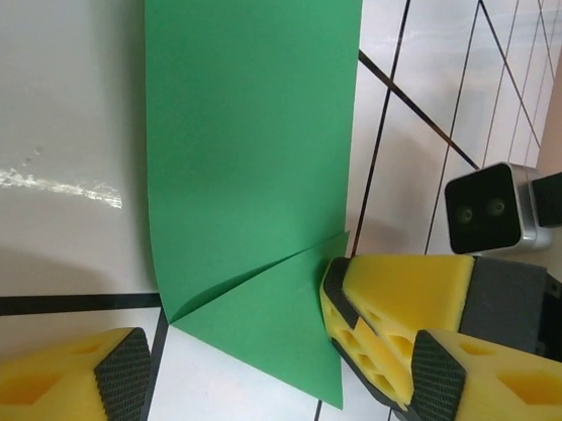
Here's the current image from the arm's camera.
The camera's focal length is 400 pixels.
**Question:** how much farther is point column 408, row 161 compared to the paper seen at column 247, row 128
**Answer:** 100mm.

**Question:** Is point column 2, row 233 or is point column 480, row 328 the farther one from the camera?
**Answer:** Point column 480, row 328.

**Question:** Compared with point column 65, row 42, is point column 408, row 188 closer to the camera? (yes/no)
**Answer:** No.

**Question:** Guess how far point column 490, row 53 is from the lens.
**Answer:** 306mm.

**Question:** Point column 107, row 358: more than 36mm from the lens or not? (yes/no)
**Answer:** Yes.

